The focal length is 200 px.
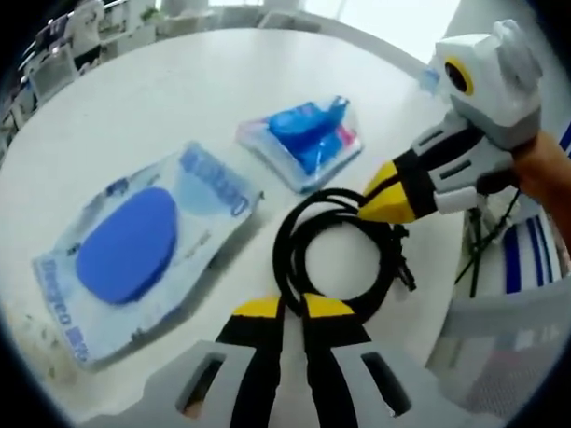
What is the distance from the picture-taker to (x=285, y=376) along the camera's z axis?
0.101 m

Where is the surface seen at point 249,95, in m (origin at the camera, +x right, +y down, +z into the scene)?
(-0.055, -0.178, 0.257)

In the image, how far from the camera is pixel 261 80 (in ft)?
0.965

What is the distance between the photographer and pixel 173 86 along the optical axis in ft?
0.816

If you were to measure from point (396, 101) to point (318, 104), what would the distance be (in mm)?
318

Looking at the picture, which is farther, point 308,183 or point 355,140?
point 355,140

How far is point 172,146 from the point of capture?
179mm

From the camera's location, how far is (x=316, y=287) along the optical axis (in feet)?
0.454

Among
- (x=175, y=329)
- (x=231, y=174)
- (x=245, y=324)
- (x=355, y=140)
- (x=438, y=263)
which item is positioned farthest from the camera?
(x=355, y=140)

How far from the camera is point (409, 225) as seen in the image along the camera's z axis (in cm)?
19.0

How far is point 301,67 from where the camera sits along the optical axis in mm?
379

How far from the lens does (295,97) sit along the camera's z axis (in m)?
0.278

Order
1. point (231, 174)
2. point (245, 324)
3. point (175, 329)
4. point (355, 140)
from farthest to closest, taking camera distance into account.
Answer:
point (355, 140), point (231, 174), point (175, 329), point (245, 324)

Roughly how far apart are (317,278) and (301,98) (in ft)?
0.897

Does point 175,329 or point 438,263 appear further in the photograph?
point 438,263

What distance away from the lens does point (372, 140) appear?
0.851ft

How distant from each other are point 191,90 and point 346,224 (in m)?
0.299

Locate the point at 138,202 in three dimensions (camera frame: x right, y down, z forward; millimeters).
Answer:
(-119, -9, 128)

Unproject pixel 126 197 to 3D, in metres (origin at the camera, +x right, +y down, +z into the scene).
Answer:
(-0.138, -0.014, 0.130)

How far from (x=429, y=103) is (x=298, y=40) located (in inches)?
25.57

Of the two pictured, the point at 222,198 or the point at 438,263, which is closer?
the point at 222,198

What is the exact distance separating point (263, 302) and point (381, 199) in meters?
0.108

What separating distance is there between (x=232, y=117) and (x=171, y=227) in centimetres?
16.0
